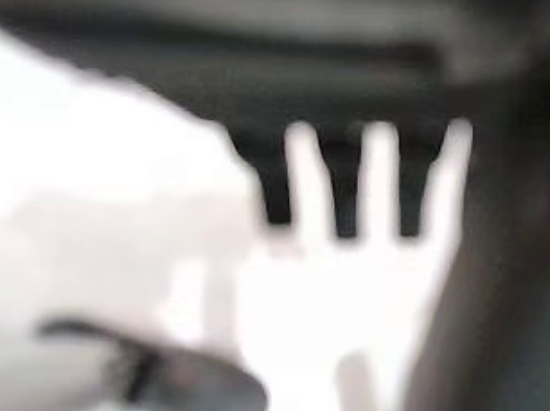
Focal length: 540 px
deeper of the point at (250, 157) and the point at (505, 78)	The point at (250, 157)
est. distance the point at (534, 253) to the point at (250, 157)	13 centimetres
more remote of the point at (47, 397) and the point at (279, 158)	The point at (47, 397)
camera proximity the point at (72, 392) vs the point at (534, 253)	The point at (534, 253)
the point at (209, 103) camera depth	7 centimetres
